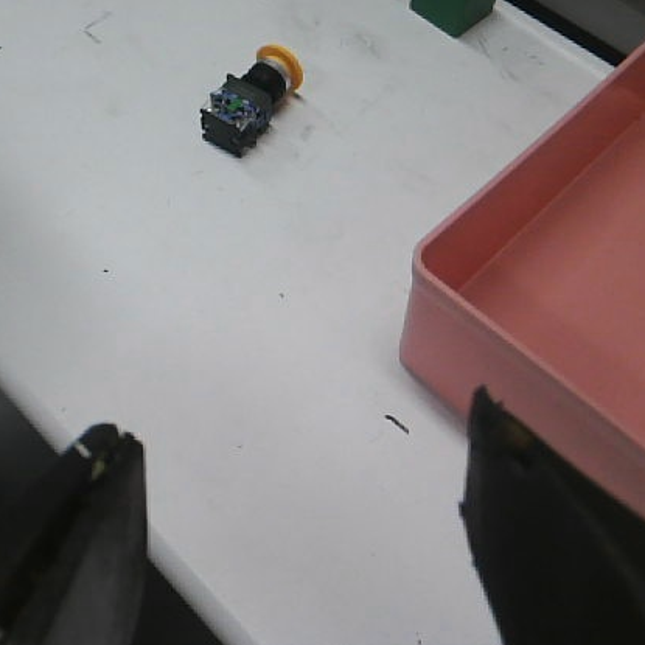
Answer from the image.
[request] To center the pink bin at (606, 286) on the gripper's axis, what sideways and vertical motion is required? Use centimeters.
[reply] Go 19.1 centimetres right and 10.7 centimetres down.
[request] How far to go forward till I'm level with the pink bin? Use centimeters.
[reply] About 34.1 centimetres along the axis.
